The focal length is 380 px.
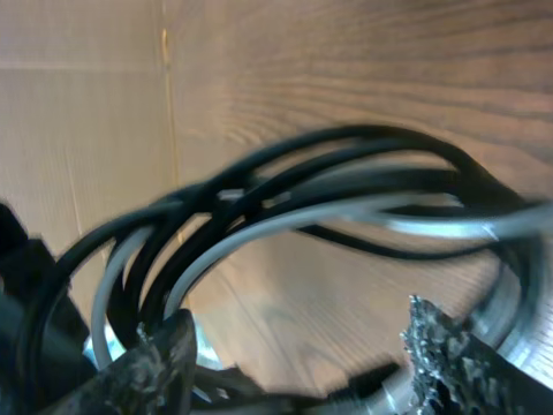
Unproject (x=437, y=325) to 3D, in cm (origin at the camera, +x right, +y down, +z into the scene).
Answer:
(3.3, 2.4, 7.6)

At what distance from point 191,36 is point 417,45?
1.671 feet

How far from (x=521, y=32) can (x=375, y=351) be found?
0.226 metres

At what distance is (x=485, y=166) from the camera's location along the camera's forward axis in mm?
179

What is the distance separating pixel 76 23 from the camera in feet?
2.368

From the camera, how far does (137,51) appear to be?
2.570ft

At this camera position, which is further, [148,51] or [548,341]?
[148,51]

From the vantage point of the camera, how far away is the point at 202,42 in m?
0.576

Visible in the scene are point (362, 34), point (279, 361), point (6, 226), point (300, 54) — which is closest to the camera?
point (6, 226)

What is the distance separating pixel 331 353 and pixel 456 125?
0.785 ft

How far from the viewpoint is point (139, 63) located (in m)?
0.792

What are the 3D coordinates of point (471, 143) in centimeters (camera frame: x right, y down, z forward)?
(9.9, -3.2, 18.4)

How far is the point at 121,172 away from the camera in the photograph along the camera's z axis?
83.2 centimetres

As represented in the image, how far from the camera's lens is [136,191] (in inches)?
33.79

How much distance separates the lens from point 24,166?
746mm

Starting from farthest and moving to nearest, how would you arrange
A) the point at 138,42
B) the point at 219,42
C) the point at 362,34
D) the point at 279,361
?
the point at 138,42
the point at 219,42
the point at 279,361
the point at 362,34

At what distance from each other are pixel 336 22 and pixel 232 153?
278mm

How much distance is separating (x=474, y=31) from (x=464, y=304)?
5.56 inches

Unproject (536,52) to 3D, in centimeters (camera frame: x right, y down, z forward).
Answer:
(10.9, -6.5, 15.1)

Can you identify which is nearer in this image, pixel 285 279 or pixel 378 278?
pixel 378 278

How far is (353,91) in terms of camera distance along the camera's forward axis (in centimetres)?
26.4

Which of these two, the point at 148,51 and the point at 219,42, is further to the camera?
the point at 148,51

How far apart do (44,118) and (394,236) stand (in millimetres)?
749
